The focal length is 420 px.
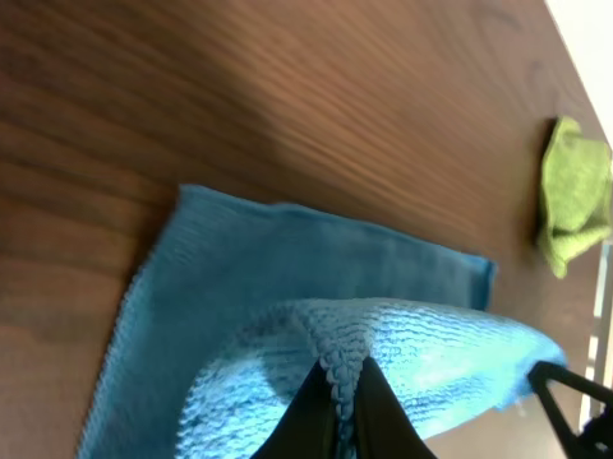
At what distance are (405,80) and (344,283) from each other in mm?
131

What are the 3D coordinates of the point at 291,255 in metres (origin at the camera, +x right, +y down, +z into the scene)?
(-0.006, 0.012, 0.194)

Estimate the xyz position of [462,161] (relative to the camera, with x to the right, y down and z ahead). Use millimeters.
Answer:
(123, -54, 317)

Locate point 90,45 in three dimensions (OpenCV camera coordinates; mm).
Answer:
(-66, -56, 131)

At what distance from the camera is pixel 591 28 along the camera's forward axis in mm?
478

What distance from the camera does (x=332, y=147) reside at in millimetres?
211

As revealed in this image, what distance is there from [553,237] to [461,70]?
269mm

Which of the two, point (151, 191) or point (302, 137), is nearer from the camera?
point (151, 191)

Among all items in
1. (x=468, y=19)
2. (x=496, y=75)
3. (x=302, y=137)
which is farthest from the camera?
(x=496, y=75)

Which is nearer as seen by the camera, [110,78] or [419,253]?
[110,78]

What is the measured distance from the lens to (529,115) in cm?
41.8

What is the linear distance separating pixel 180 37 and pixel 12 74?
0.054 meters

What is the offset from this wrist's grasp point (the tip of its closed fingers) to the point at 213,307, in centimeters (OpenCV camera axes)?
(-4.3, -0.3, 7.3)

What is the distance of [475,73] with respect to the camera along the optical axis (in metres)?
0.320

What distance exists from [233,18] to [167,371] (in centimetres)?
13.7

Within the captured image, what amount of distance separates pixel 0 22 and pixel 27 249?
0.061 m

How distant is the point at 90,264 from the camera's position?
0.137 meters

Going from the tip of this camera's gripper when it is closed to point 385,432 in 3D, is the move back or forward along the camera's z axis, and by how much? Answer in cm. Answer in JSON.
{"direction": "back", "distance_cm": 3.5}

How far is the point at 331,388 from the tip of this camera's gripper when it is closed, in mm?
20

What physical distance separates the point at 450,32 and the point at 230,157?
208mm

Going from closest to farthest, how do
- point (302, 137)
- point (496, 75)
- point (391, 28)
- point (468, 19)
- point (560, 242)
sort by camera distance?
point (302, 137), point (391, 28), point (468, 19), point (496, 75), point (560, 242)

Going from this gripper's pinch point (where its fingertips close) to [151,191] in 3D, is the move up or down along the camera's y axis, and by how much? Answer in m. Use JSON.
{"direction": "up", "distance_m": 0.047}

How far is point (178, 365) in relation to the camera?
159 millimetres

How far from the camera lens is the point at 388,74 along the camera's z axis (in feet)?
0.786

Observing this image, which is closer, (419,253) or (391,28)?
(391,28)

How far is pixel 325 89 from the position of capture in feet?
0.669

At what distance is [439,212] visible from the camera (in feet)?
0.971
